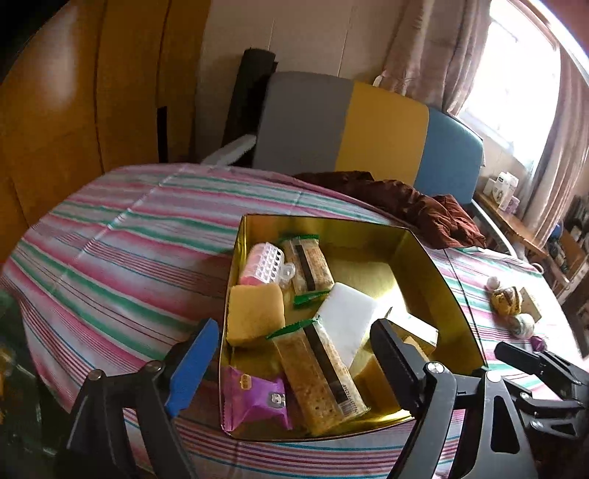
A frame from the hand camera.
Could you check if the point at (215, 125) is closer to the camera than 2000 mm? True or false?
True
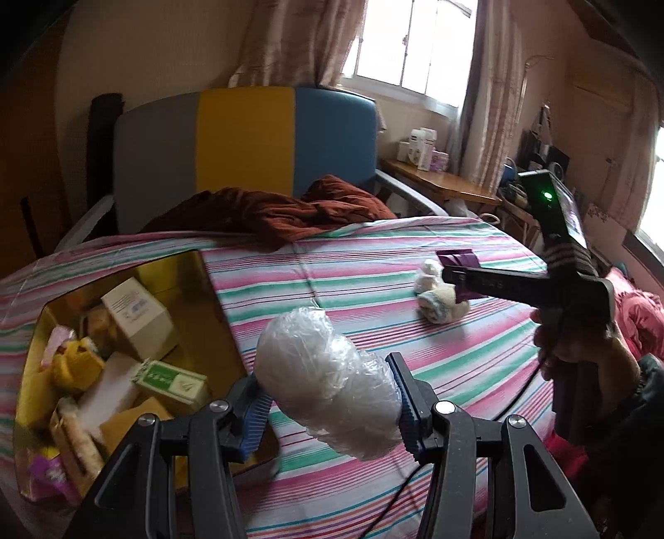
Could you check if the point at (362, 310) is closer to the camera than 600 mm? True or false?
True
